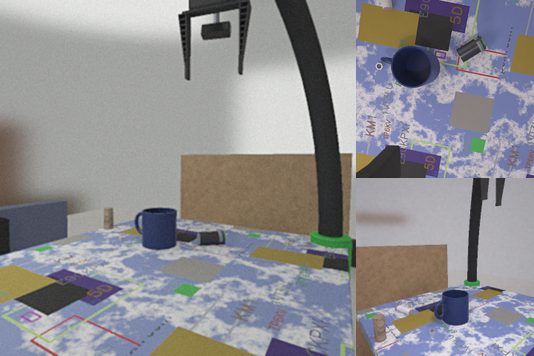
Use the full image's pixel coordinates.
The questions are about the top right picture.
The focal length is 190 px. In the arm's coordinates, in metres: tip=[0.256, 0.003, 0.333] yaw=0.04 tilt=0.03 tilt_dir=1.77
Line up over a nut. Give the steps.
Nut: pixel (377, 65)
Going straight down, the gripper lands at: (479, 89)
Offset right in the picture ≈ -0.246 m
Offset up in the picture ≈ 0.049 m
Picture right, in the arm's axes = (cos(yaw), sin(yaw)) = (cos(0.04), sin(0.04)) = (0.999, 0.040)
Picture up, in the arm's axes = (-sin(yaw), cos(yaw)) = (-0.040, 0.999)
Move = offset right × picture right + offset up × picture up = -0.246 × (0.999, 0.040) + 0.049 × (-0.040, 0.999) = (-0.248, 0.039) m
Goal = tip + move = (0.256, 0.003) + (-0.248, 0.039) = (0.008, 0.042) m
Distance to move = √((-0.248)² + 0.039²) = 0.251 m
Lined up to begin with (within 0.02 m)? 0.251 ≥ 0.02, so no
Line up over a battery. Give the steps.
Battery: pixel (471, 48)
Going straight down, the gripper lands at: (479, 89)
Offset right in the picture ≈ -0.022 m
Offset up in the picture ≈ 0.091 m
Picture right, in the arm's axes = (cos(yaw), sin(yaw)) = (cos(0.04), sin(0.04)) = (0.999, 0.040)
Picture up, in the arm's axes = (-sin(yaw), cos(yaw)) = (-0.040, 0.999)
Move = offset right × picture right + offset up × picture up = -0.022 × (0.999, 0.040) + 0.091 × (-0.040, 0.999) = (-0.026, 0.090) m
Goal = tip + move = (0.256, 0.003) + (-0.026, 0.090) = (0.230, 0.093) m
Distance to move = √((-0.026)² + 0.090²) = 0.094 m
Lined up to begin with (within 0.02 m)? 0.094 ≥ 0.02, so no
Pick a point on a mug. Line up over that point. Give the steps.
Mug: pixel (413, 66)
Going straight down, the gripper lands at: (479, 89)
Offset right in the picture ≈ -0.159 m
Offset up in the picture ≈ 0.048 m
Picture right, in the arm's axes = (cos(yaw), sin(yaw)) = (cos(0.04), sin(0.04)) = (0.999, 0.040)
Picture up, in the arm's axes = (-sin(yaw), cos(yaw)) = (-0.040, 0.999)
Move = offset right × picture right + offset up × picture up = -0.159 × (0.999, 0.040) + 0.048 × (-0.040, 0.999) = (-0.161, 0.042) m
Goal = tip + move = (0.256, 0.003) + (-0.161, 0.042) = (0.095, 0.045) m
Distance to move = √((-0.161)² + 0.042²) = 0.166 m
Lined up to begin with (within 0.02 m)? 0.166 ≥ 0.02, so no
